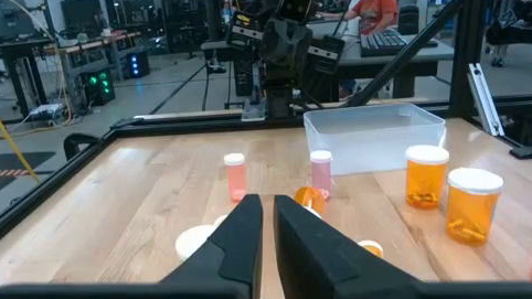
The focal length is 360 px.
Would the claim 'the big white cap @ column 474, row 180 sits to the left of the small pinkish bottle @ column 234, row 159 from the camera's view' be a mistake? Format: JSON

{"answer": "yes"}

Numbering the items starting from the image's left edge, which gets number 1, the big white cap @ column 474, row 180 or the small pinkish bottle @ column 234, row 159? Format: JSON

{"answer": "the small pinkish bottle"}

